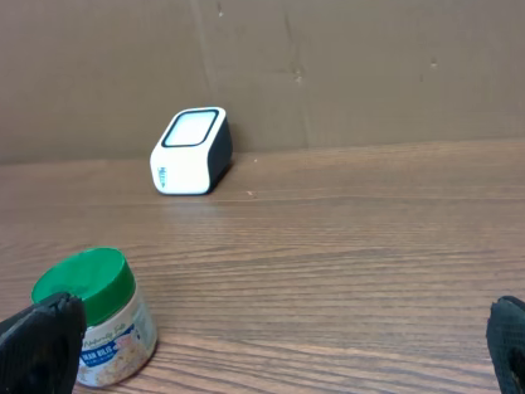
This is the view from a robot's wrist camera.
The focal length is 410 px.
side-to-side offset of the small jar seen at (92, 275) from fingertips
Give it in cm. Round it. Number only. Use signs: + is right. -15
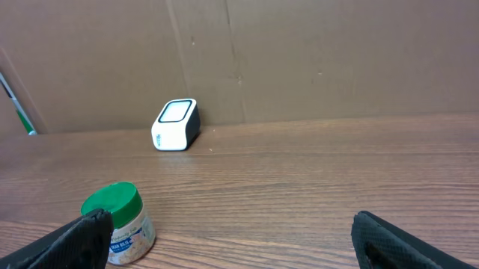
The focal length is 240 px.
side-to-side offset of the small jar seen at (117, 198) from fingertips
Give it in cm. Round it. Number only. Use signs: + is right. -15
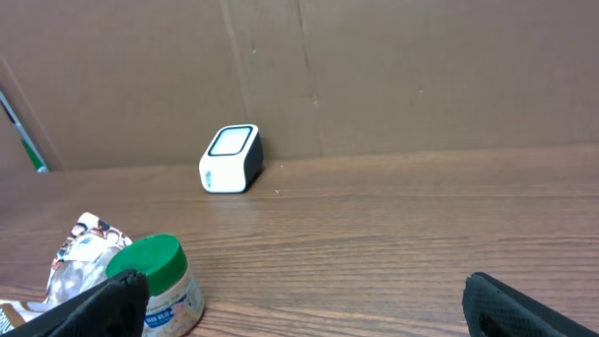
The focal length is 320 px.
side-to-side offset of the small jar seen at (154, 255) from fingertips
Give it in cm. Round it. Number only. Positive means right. -15
